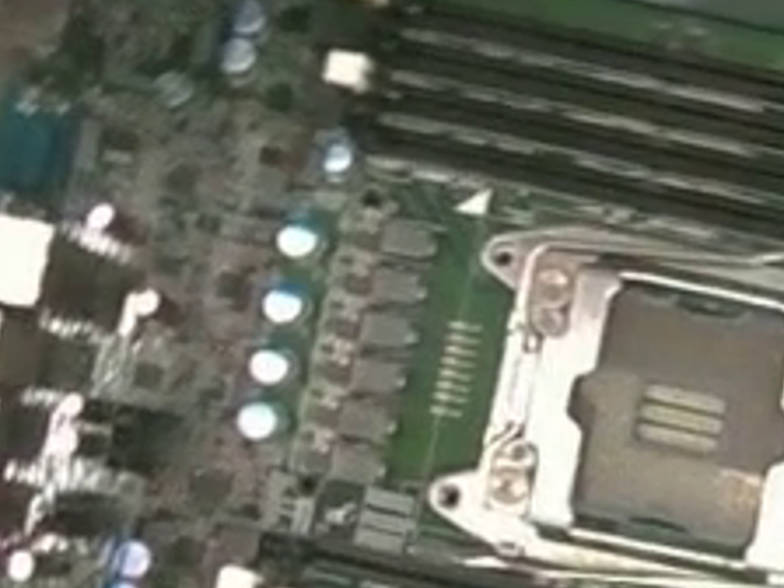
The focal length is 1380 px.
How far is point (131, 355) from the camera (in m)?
0.316
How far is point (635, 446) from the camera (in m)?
0.313
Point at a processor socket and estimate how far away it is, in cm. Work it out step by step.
Location: (684, 397)
Endpoints: (650, 583), (710, 256)
Apparent span = √((710 - 650)² + (583 - 256)²) = 332 px
Physical span ≈ 7.5 cm
Depth = focal length · physical span / apparent span = 1380 · 7.5 / 332 = 31.2 cm
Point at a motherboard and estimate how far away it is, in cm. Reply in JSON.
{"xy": [607, 421], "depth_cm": 31.3}
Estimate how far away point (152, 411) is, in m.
0.313
